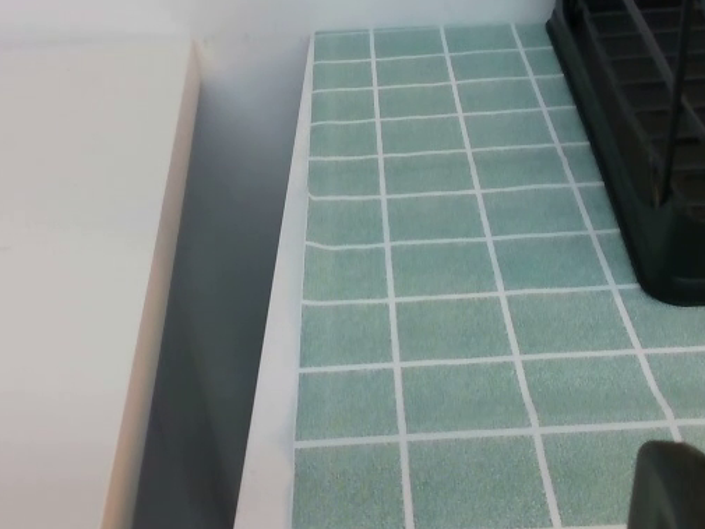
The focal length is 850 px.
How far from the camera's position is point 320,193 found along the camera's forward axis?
1.333ft

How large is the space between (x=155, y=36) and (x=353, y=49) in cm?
12.7

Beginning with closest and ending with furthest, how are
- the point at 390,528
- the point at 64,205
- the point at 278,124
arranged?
the point at 390,528, the point at 64,205, the point at 278,124

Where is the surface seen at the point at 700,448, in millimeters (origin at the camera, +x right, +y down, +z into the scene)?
(115, 61, 280)

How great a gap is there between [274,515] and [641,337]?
0.501ft

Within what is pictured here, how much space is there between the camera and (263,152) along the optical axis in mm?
595

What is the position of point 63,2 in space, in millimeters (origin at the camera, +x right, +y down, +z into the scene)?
(-176, -160, 531)

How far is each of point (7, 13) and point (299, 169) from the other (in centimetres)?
24.1

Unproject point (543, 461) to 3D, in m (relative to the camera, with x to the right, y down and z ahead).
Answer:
(0.063, 0.065, 0.278)

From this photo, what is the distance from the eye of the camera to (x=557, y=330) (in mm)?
325

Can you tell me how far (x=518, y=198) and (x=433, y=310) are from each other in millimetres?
87

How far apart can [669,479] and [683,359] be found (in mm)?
227

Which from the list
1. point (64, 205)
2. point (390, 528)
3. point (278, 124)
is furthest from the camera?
point (278, 124)

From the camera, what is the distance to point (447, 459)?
28.0cm

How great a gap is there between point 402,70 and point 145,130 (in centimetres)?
15.1

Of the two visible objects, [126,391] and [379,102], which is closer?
[126,391]

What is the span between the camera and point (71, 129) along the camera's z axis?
473mm

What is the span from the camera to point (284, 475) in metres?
0.279

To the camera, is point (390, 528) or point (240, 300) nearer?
point (390, 528)

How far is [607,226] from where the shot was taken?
37.3 centimetres

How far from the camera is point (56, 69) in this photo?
53.2cm

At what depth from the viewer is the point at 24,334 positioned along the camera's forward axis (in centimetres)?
34.4

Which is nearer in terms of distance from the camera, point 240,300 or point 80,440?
point 80,440
